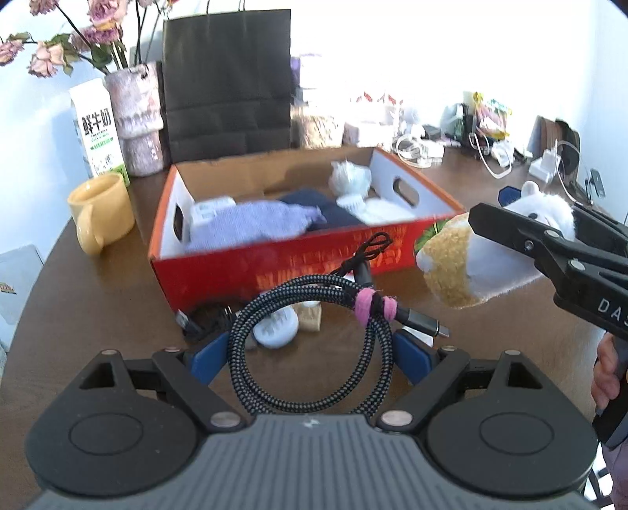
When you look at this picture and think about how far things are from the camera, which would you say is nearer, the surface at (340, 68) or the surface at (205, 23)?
The surface at (205, 23)
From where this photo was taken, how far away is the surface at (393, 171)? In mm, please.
421 mm
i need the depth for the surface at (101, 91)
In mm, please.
368 mm
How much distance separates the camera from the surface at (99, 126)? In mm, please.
393 mm
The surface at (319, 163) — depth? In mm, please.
450 mm
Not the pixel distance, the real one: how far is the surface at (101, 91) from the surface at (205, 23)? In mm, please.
234 mm
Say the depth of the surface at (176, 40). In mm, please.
392 mm
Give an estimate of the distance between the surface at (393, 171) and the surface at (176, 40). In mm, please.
471 mm
